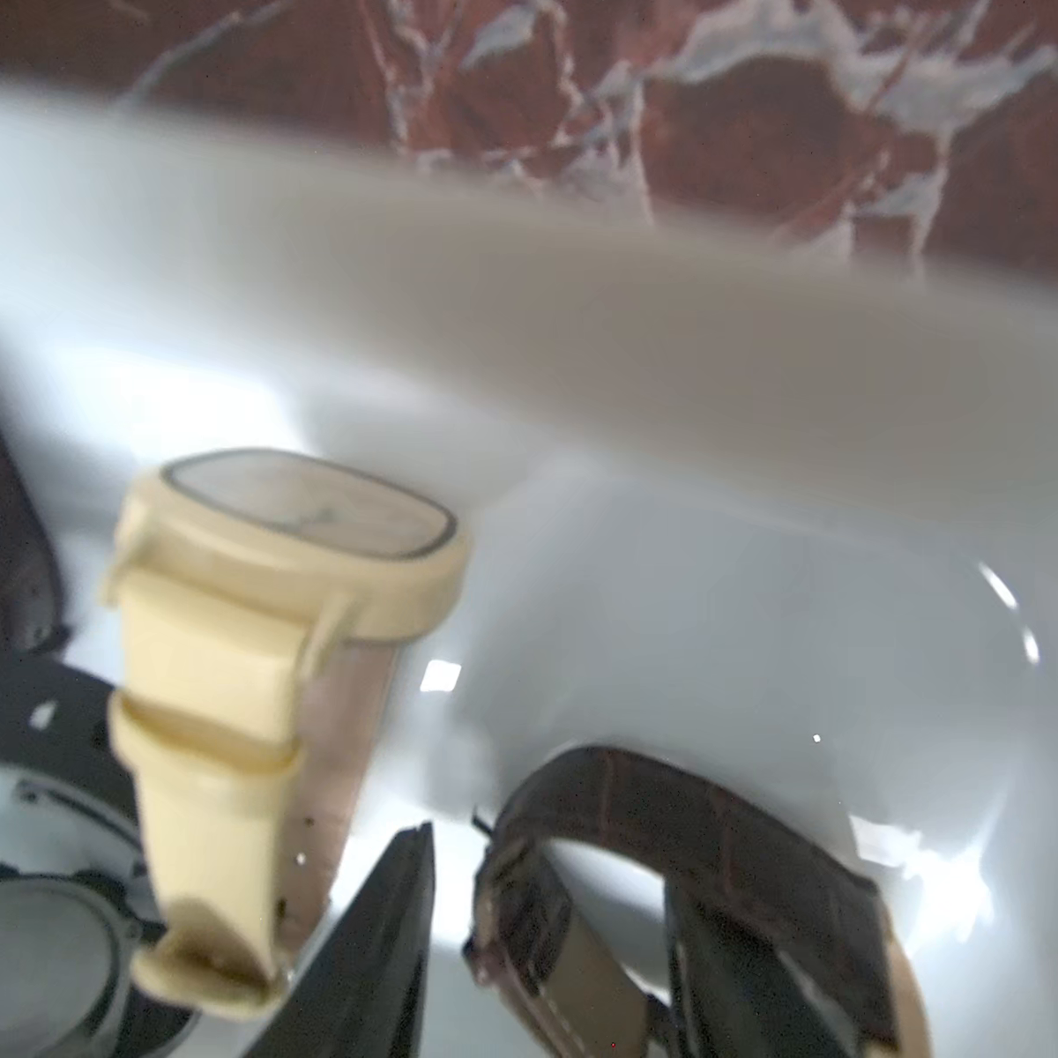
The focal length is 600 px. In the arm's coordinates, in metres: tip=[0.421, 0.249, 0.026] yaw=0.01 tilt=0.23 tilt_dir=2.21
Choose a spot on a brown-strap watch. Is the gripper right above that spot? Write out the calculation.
Brown-strap watch: at (717, 852)
Spot straight below the gripper: (543, 860)
Error right in the image: about 0.024 m
Error up in the image: about 0.015 m
Image right, in the arm's axes = (cos(yaw), sin(yaw)) = (cos(0.01), sin(0.01)) = (1.000, 0.010)
Image up, in the arm's axes = (-sin(yaw), cos(yaw)) = (-0.010, 1.000)
Move = error right * image right + error up * image up = 0.024 * (1.000, 0.010) + 0.015 * (-0.010, 1.000) = (0.024, 0.015) m
Target = tip + move = (0.421, 0.249) + (0.024, 0.015) = (0.445, 0.264) m
Distance to move = sqrt(0.024^2 + 0.015^2) = 0.028 m
Lined up (within 0.02 m)? 0.028 >= 0.02, so no
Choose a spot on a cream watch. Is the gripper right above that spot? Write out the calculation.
Cream watch: at (294, 585)
Spot straight below the gripper: (543, 860)
Error right in the image: about -0.018 m
Error up in the image: about 0.055 m
Image right, in the arm's axes = (cos(yaw), sin(yaw)) = (cos(0.01), sin(0.01)) = (1.000, 0.010)
Image up, in the arm's axes = (-sin(yaw), cos(yaw)) = (-0.010, 1.000)
Move = error right * image right + error up * image up = -0.018 * (1.000, 0.010) + 0.055 * (-0.010, 1.000) = (-0.019, 0.055) m
Target = tip + move = (0.421, 0.249) + (-0.019, 0.055) = (0.402, 0.304) m
Distance to move = sqrt((-0.019)^2 + 0.055^2) = 0.058 m
Lined up (within 0.02 m)? 0.058 >= 0.02, so no
